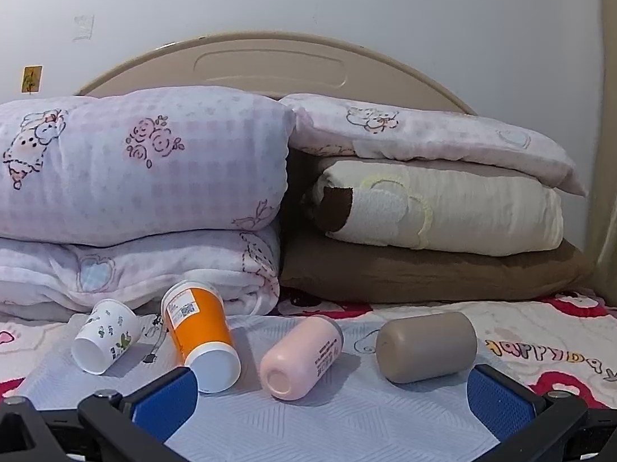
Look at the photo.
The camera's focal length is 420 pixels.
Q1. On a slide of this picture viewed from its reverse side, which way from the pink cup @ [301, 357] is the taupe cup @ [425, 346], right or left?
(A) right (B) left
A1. (B)

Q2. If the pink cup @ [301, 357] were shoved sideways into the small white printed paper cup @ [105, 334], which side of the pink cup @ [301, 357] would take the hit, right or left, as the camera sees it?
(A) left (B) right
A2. (A)

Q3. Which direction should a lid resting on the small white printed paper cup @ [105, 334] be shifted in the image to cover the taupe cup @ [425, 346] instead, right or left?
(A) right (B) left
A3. (A)

